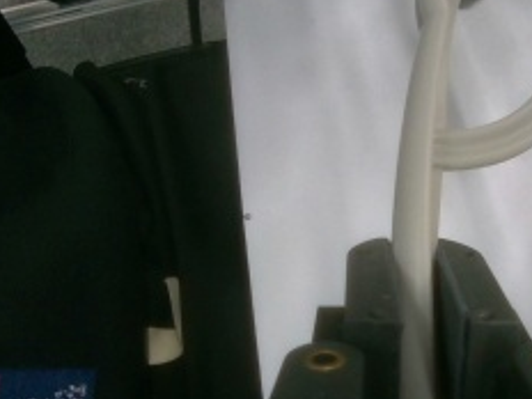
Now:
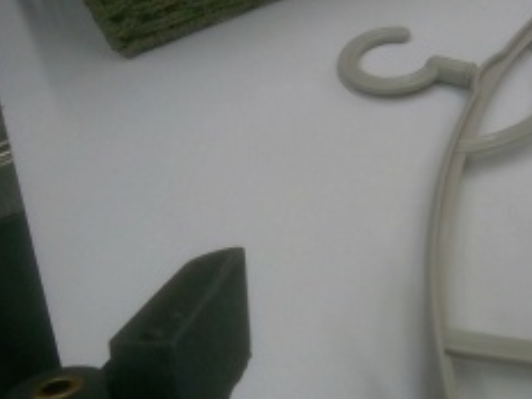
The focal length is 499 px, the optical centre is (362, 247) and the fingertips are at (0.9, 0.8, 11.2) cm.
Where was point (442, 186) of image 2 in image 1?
out of view
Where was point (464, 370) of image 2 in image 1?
out of view
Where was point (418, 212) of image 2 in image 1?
out of view
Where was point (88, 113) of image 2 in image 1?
out of view
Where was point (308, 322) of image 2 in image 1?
[471, 215]
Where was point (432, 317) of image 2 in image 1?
out of view
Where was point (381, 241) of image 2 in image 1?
out of view
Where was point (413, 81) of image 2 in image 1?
out of view
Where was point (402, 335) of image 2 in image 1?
out of view
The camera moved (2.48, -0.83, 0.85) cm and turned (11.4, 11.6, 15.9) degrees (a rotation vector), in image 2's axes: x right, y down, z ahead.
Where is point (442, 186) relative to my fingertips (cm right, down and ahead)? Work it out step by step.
Match in image 1: out of view, so can't triangulate
Depth ≈ 23.0 cm
Right of the camera = (x - centre x) * depth / focal length = (442 - 362) * 23.0 / 499 = 3.7 cm
Down from the camera = (y - centre y) * depth / focal length = (186 - 247) * 23.0 / 499 = -2.8 cm
Offset = (right, down, depth) - fingertips = (3.7, -2.8, 23.0) - (0.9, 0.8, 11.2) = (2.8, -3.6, 11.8) cm
Is that point where the fingertips would close? no
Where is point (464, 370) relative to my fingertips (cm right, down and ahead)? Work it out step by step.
Match in image 1: out of view, so can't triangulate
Depth ≈ 18.7 cm
Right of the camera = (x - centre x) * depth / focal length = (464 - 362) * 18.7 / 499 = 3.8 cm
Down from the camera = (y - centre y) * depth / focal length = (370 - 247) * 18.7 / 499 = 4.6 cm
Offset = (right, down, depth) - fingertips = (3.8, 4.6, 18.7) - (0.9, 0.8, 11.2) = (2.9, 3.8, 7.5) cm
Is that point where the fingertips would close? no
